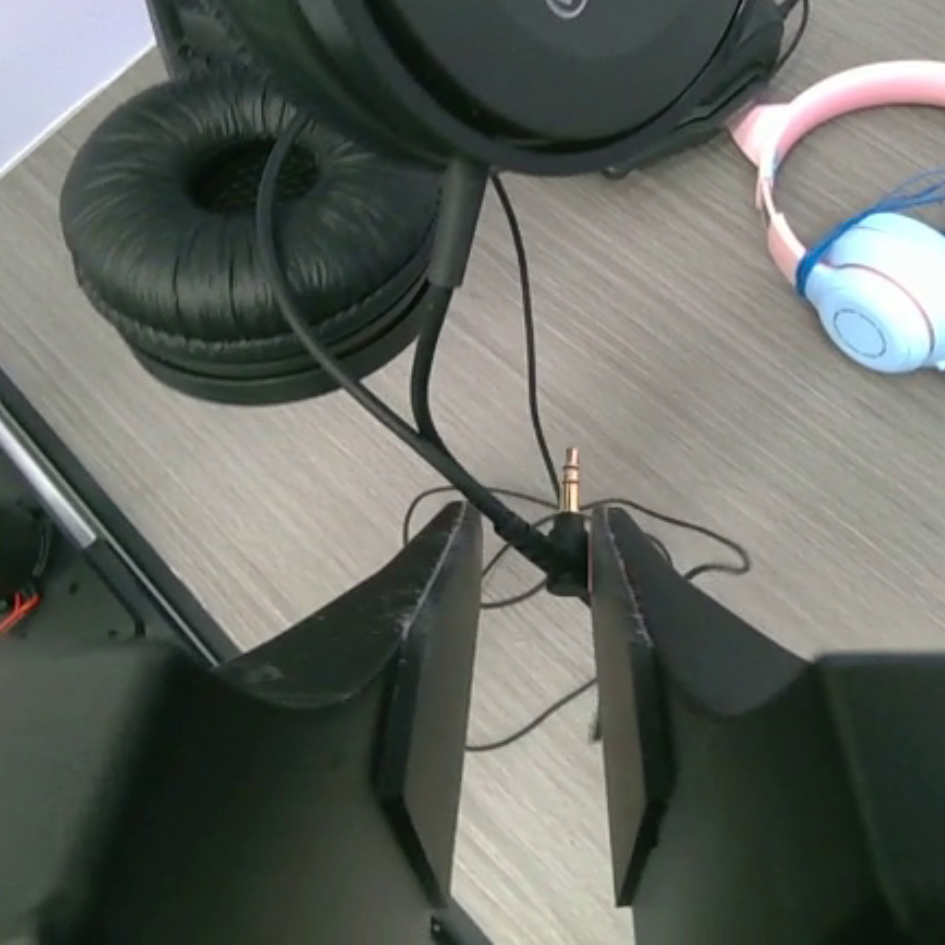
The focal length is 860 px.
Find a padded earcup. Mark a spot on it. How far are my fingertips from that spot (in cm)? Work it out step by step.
Where the fingertips would meet: pixel (531, 524), depth ≈ 14.9 cm
Padded earcup: pixel (229, 227), depth ≈ 14.5 cm
Ahead = object depth - fingertip depth = 14.5 - 14.9 = -0.4 cm
Right of the fingertips ≈ -5.2 cm
Down from the fingertips ≈ -5.1 cm
Total distance = √(ahead² + right² + down²) = √((-0.4)² + (-5.2)² + (-5.1)²) = 7.3 cm
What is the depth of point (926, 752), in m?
0.032
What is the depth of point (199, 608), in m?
0.497
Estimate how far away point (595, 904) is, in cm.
42.1
